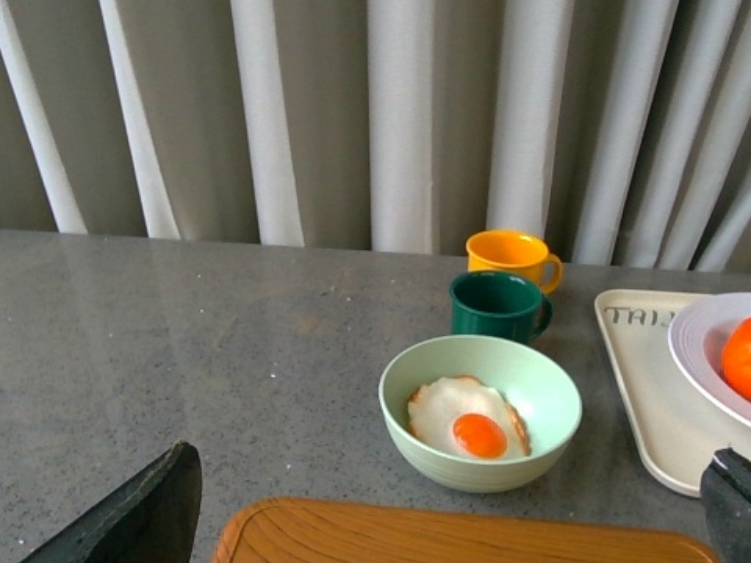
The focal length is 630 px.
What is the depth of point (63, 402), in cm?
48.2
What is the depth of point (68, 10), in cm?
61.6
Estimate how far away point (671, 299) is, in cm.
62.5
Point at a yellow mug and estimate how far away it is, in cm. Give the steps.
Pixel: (507, 251)
Edges: (466, 242), (562, 271)
Size in the image = sqrt((562 - 466)^2 + (271 - 242)^2) = 100 px
Real size ≈ 9.9 cm
Distance from the camera = focal length * real size / size in the image = 630 * 9.9 / 100 = 62.4 cm
